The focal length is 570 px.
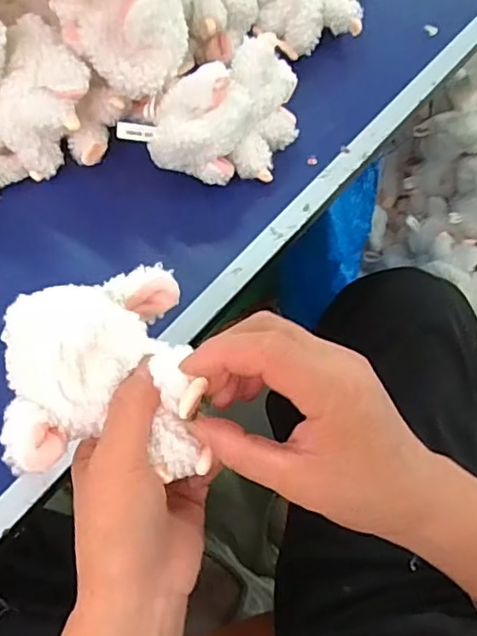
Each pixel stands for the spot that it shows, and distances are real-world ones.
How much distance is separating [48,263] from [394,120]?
12.24 inches

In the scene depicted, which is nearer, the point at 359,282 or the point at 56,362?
the point at 56,362

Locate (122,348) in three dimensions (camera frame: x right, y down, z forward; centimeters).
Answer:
(-5.9, 1.6, 28.9)

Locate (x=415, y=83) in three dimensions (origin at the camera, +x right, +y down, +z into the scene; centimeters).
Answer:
(15.6, -20.6, 52.1)

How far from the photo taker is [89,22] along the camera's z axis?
406mm

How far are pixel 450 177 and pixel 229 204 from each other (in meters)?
0.548

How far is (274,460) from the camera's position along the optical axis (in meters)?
0.267

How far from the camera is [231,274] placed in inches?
16.69

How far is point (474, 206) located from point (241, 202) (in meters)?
0.498

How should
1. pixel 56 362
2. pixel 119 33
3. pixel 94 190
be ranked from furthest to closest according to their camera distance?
pixel 94 190, pixel 119 33, pixel 56 362

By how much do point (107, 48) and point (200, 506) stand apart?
0.319 meters

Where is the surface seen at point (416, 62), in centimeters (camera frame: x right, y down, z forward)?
(16.1, -23.0, 53.4)

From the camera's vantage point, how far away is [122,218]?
17.58 inches

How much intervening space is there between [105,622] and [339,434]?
0.139m

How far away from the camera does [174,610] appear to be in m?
0.274

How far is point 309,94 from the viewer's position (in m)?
0.508

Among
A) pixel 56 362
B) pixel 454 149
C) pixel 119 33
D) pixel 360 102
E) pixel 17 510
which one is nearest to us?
pixel 56 362

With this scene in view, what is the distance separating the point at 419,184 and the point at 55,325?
768mm

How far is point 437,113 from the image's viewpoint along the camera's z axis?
3.001 feet

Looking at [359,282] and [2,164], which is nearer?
[2,164]

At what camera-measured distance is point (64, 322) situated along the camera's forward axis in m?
0.275

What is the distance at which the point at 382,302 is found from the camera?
50.1 centimetres

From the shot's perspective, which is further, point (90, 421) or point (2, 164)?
point (2, 164)
